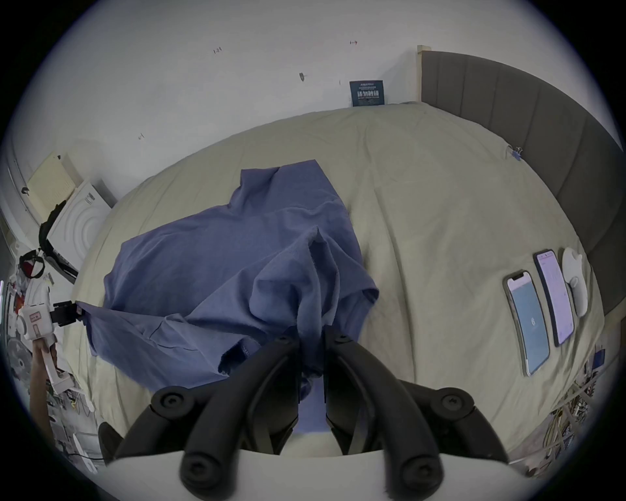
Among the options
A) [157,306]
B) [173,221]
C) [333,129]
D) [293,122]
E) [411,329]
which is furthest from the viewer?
[293,122]

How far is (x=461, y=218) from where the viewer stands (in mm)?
227

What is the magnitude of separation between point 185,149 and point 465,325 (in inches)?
51.27

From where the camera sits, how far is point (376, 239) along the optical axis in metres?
0.237

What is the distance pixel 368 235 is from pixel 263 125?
0.788 meters

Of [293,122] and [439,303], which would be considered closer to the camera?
[439,303]

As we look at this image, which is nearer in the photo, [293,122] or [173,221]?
[173,221]

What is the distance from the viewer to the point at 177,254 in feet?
0.961

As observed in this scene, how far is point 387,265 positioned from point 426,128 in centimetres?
50.7

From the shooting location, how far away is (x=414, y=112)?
0.515m

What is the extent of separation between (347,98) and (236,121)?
0.578 m

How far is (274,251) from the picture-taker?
25.7 centimetres

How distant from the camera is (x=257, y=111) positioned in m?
0.733

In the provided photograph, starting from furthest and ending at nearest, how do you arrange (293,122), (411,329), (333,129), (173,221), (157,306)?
1. (293,122)
2. (333,129)
3. (173,221)
4. (157,306)
5. (411,329)

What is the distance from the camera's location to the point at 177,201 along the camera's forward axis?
428mm

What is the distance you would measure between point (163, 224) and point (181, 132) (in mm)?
766

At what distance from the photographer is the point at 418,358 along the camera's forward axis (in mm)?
150

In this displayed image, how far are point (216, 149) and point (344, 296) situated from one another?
30.76 inches

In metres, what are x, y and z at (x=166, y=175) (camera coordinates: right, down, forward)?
(-0.701, -0.359, 0.653)

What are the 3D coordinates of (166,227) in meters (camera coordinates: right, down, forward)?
(-0.345, -0.053, 0.345)

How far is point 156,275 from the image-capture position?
28.2 cm

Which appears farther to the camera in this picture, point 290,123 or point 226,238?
point 290,123

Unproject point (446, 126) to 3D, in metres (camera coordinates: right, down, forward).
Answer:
(0.431, -0.402, 0.405)
